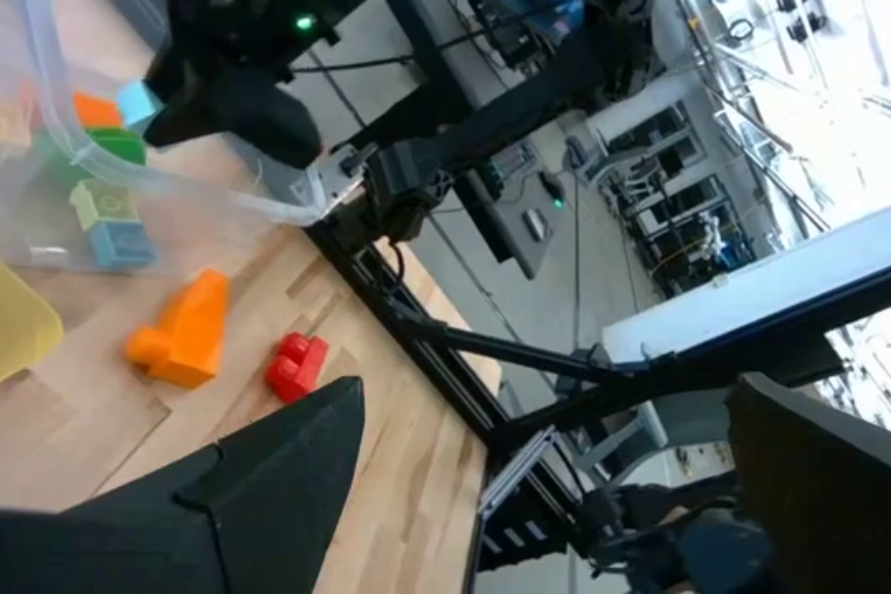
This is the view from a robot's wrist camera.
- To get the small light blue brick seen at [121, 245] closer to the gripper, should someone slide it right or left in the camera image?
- right
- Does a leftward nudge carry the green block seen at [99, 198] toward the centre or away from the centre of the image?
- away from the centre
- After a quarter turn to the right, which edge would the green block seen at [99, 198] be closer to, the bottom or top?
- top
